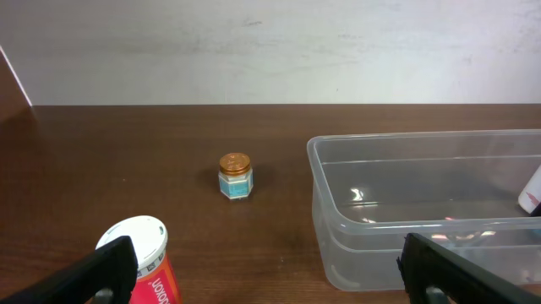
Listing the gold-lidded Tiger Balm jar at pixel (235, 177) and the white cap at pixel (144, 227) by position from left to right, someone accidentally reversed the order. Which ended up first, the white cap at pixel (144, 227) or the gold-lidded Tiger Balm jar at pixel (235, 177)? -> The gold-lidded Tiger Balm jar.
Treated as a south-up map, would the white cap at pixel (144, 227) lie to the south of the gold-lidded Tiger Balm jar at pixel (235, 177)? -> No.
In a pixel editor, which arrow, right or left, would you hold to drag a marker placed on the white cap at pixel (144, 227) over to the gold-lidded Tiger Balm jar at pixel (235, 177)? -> Right.
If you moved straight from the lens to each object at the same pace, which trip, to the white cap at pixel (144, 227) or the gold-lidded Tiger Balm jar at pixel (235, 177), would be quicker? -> The white cap.
